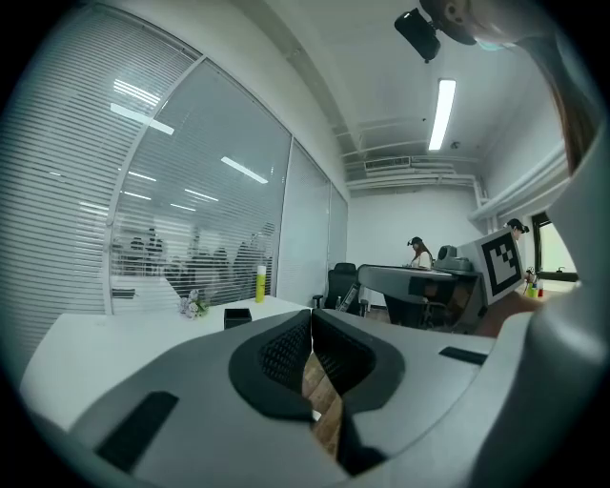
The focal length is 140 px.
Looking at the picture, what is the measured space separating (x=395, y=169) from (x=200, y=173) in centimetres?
312.7

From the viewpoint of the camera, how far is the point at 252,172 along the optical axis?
0.944 metres

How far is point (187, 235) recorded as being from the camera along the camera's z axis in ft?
1.986

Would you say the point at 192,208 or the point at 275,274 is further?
the point at 275,274

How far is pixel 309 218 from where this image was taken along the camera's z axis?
1.642 m

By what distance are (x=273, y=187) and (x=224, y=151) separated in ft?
1.549

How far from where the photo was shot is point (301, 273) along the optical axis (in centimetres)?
151.7

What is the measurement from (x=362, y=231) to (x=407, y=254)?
3.509 feet

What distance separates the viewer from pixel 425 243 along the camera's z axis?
8.109ft

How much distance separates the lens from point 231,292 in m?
0.822

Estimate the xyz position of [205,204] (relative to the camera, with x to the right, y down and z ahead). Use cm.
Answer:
(-55.3, -20.9, 68.2)

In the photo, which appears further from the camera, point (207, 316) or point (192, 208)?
point (192, 208)

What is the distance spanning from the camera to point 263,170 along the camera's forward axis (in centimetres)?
103.4

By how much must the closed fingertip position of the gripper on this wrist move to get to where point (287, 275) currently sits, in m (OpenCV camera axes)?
(-0.183, 0.258, 1.194)

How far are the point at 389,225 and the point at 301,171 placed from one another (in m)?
2.336

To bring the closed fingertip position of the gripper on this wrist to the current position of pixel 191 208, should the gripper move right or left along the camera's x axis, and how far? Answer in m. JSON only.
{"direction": "left", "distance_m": 0.601}

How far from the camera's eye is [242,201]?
89.4 cm

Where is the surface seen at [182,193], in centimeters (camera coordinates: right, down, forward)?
(-62.0, -24.8, 57.0)

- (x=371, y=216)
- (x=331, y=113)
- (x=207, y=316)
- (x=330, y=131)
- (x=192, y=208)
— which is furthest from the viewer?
(x=371, y=216)

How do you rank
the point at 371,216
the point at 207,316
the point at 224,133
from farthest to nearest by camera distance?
1. the point at 371,216
2. the point at 224,133
3. the point at 207,316

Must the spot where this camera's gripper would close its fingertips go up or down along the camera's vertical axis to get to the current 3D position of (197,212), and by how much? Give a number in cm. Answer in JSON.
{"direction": "up", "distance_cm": 21.4}

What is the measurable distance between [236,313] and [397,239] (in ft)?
10.386

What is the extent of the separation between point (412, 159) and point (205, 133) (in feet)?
10.993

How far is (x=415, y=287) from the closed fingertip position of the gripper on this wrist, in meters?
0.104

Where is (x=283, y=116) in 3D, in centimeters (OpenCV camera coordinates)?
(-22.9, -126.5, 116.6)

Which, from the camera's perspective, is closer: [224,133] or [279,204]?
[224,133]

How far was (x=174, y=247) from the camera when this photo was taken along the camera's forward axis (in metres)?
0.552
